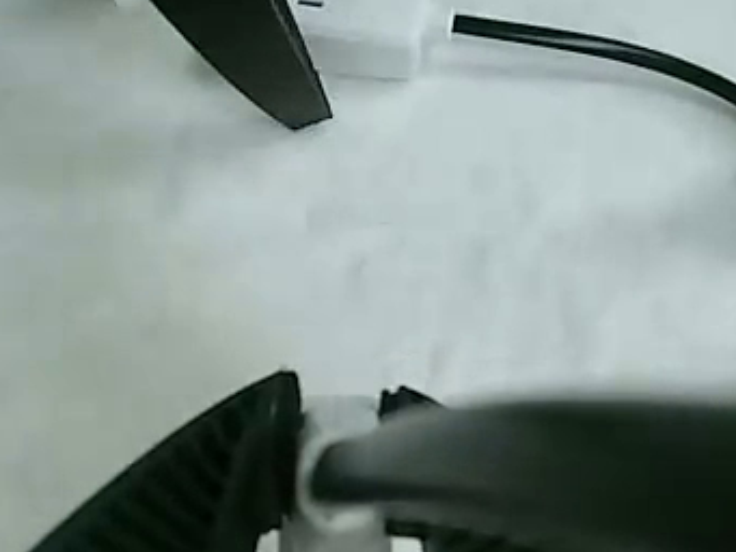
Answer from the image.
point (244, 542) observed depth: 110 mm
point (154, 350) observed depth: 243 mm
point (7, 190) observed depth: 270 mm
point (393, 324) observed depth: 243 mm
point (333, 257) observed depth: 253 mm
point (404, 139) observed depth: 270 mm
